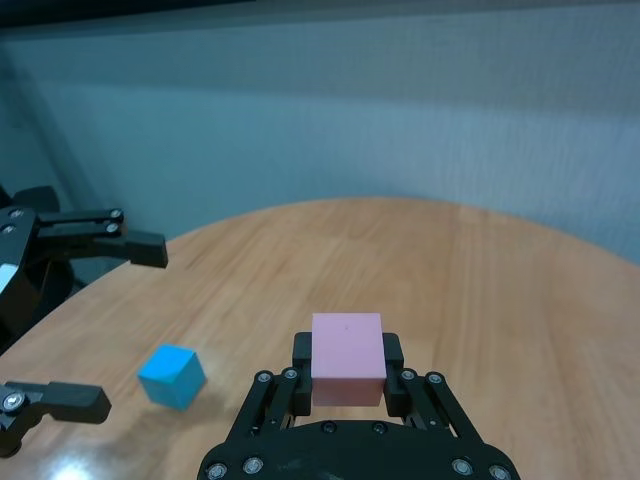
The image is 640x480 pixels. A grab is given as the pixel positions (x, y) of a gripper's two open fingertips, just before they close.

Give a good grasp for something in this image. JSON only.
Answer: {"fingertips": [[133, 375], [212, 405]]}

